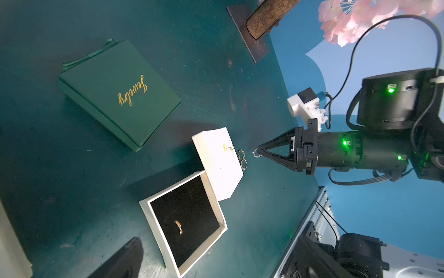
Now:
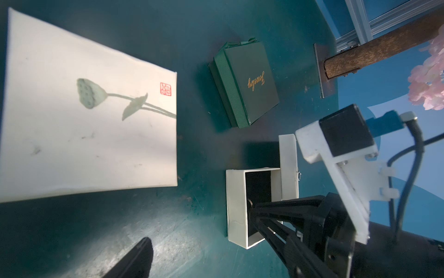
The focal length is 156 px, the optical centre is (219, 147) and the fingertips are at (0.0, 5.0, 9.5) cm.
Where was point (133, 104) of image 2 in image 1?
out of view
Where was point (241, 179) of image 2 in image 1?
[149, 209]
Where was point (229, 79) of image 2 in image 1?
[88, 106]
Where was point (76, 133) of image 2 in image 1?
out of view
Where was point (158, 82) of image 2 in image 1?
out of view
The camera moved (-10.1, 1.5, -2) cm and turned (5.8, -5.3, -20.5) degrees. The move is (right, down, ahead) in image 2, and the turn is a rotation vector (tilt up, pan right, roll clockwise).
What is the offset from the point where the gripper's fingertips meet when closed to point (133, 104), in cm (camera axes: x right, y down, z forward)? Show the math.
Match in image 1: out of view, so can't triangulate
Depth by eye ≈ 11.4 cm
Right of the camera ≈ -6.3 cm
Down from the camera ≈ -2.9 cm
Offset = (right, down, depth) - fingertips = (-6.3, -2.9, 11.4) - (0.0, 5.0, 9.5) = (-6.3, -7.9, 1.9) cm
Between the fingers? no
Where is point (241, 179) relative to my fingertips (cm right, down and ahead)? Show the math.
Match in image 1: (149, 209)
Lens distortion: small
Without the rotation = (149, 209) rotated by (-5.8, 5.3, 20.5) degrees = (144, 198)
Disparity in x = 144 - 241 = -97 px
Pixels from centre = 144 - 219 = -75 px
Depth = (focal length * move right - pixels from centre * move ahead) / disparity = (156 * (-10.1) - (-75) * (-2)) / (-97) = (-1575.6 - 150) / (-97) = -1725.6 / (-97) = 17.8 cm
Right of the camera ≈ 2.5 cm
Down from the camera ≈ 3.4 cm
Offset = (right, down, depth) - fingertips = (2.5, 3.4, 17.8) - (0.0, 5.0, 9.5) = (2.5, -1.6, 8.3) cm
Between the fingers? no
